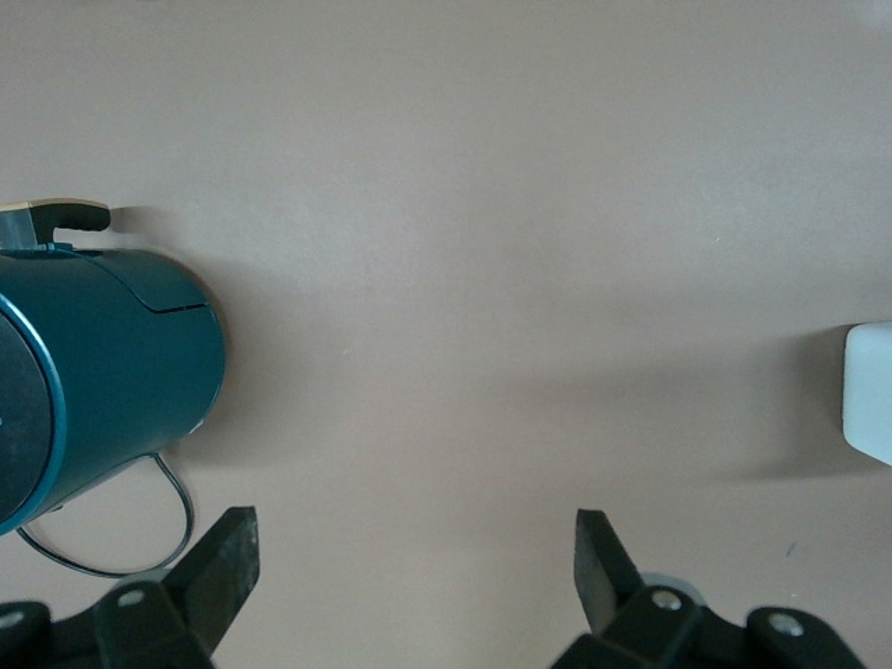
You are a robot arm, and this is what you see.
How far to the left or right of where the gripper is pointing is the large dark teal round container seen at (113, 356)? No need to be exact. Left by 26 centimetres.
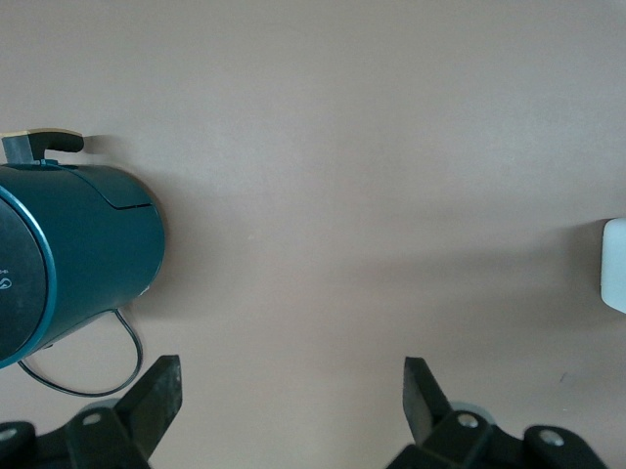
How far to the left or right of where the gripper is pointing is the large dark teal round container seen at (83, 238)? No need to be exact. Left by 25 centimetres.
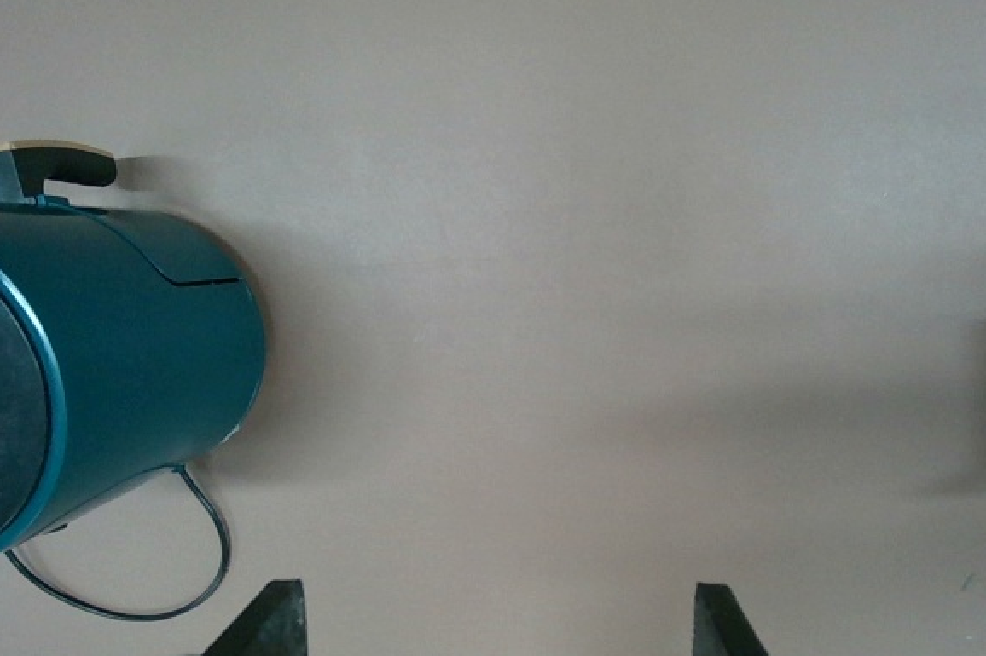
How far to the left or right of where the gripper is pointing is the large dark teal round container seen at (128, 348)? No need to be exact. Left by 25 centimetres.
